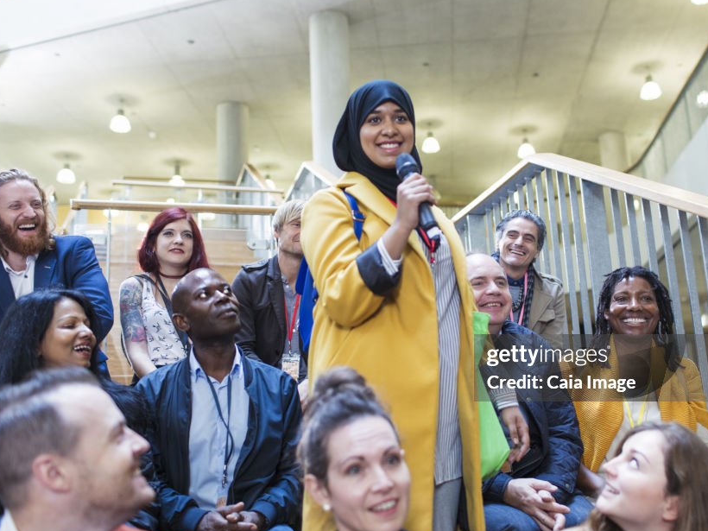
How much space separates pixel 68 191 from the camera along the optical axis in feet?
55.3

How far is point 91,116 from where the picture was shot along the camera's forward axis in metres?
12.6

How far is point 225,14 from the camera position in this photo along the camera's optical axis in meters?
9.33

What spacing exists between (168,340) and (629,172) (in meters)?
11.4

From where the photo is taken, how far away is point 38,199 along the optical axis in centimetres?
295

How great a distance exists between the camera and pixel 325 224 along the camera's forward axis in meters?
1.89

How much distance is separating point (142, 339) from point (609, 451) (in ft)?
6.24

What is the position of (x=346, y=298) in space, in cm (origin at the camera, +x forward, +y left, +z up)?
(172, 2, -8)

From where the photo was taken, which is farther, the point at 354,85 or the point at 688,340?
the point at 354,85

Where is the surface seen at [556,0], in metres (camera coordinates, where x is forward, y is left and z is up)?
(9.06, -2.49, 3.27)

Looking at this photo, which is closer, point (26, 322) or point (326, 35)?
point (26, 322)

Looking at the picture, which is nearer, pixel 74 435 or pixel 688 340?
pixel 74 435

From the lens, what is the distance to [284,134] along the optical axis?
13.8 m

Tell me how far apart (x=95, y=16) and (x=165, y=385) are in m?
8.29

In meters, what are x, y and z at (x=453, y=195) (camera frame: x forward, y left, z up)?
(17.75, -2.40, 1.68)

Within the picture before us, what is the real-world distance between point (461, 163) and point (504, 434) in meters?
13.8

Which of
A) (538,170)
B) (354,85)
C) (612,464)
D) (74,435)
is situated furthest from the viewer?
(354,85)

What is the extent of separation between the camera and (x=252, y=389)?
2441 mm

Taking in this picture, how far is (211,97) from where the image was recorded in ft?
39.4

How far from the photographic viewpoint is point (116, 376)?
471 centimetres

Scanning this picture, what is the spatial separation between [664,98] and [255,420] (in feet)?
39.4

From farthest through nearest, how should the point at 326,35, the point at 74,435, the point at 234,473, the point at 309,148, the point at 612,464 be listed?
the point at 309,148 → the point at 326,35 → the point at 234,473 → the point at 612,464 → the point at 74,435

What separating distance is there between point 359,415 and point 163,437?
3.09 ft
